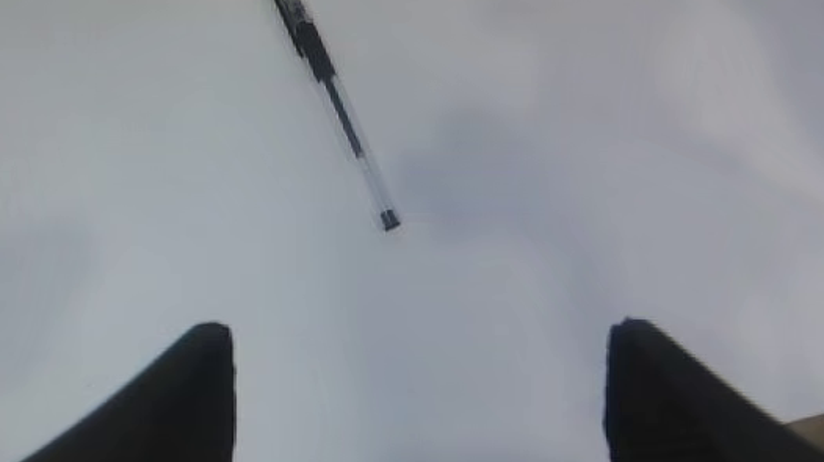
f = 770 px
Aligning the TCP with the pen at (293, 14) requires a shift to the left.
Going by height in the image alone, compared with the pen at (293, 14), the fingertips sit lower.
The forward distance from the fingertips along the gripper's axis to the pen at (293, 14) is 11.5 in.
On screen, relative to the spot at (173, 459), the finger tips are higher.
